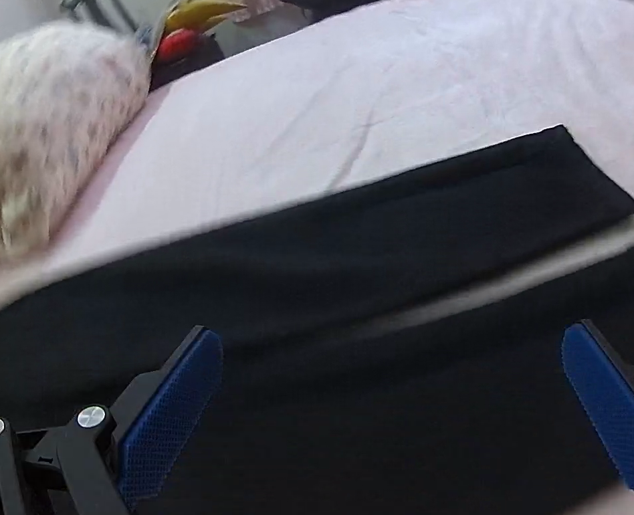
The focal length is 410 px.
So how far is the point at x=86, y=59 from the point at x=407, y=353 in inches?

roughly 37.2in

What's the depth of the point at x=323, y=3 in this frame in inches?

The point at x=323, y=3 sits about 50.6in away.

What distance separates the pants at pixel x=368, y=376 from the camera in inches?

Estimated at 10.7in.

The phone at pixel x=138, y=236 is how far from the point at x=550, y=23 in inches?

I don't see the phone anywhere in the frame.

